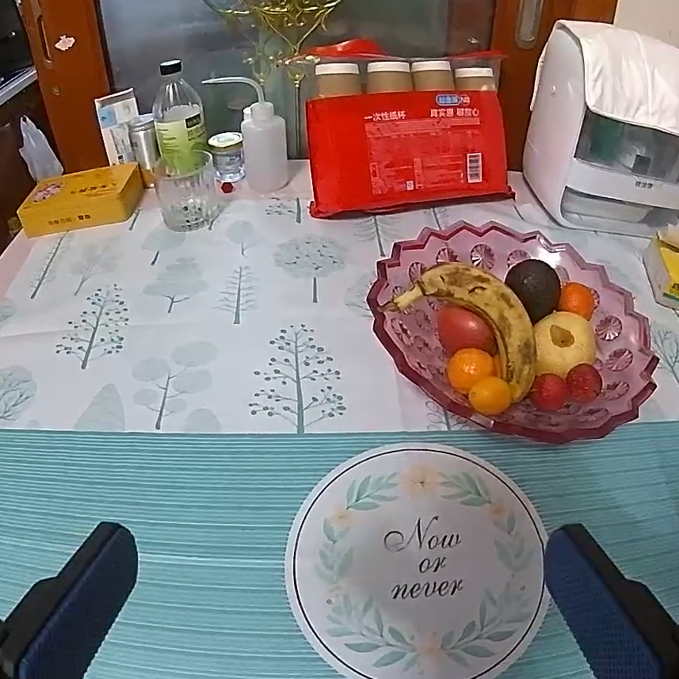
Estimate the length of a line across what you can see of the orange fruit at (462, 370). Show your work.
Physical span: about 4.1 cm
Edge pixels: (448, 380), (489, 354)
Span in the image = sqrt((489 - 448)^2 + (380 - 354)^2) = 49 px
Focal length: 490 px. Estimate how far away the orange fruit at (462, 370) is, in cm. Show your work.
Distance from the camera = focal length * physical span / span in the image = 490 * 4.1 / 49 = 41.0 cm
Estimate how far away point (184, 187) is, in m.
0.564
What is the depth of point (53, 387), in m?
0.441
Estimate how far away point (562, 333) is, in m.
0.410
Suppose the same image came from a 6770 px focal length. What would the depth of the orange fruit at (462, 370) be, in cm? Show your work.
Distance from the camera = focal length * physical span / span in the image = 6770 * 4.1 / 49 = 566.5 cm
